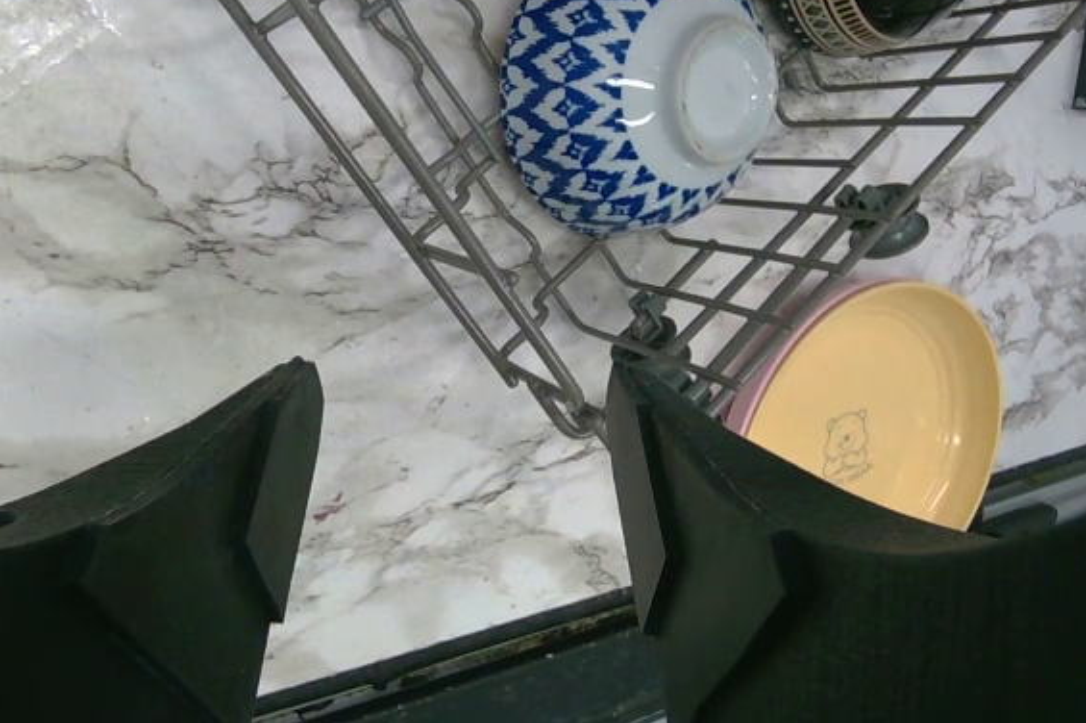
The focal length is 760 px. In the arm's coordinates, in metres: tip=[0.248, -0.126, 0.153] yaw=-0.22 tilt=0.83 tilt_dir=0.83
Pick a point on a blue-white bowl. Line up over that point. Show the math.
Blue-white bowl: at (637, 85)
Spot straight below the gripper: (290, 279)
Gap right in the picture ≈ 0.102 m
Gap up in the picture ≈ 0.067 m
Picture right, in the arm's axes = (cos(yaw), sin(yaw)) = (cos(-0.22), sin(-0.22)) = (0.976, -0.218)
Picture up, in the arm's axes = (-sin(yaw), cos(yaw)) = (0.218, 0.976)
Move = gap right * picture right + gap up * picture up = 0.102 * (0.976, -0.218) + 0.067 * (0.218, 0.976) = (0.114, 0.043) m
Target = tip + move = (0.248, -0.126) + (0.114, 0.043) = (0.362, -0.083) m
Distance to move = sqrt(0.114^2 + 0.043^2) = 0.122 m
Lined up before moving (within 0.02 m)? 0.122 >= 0.02, so no
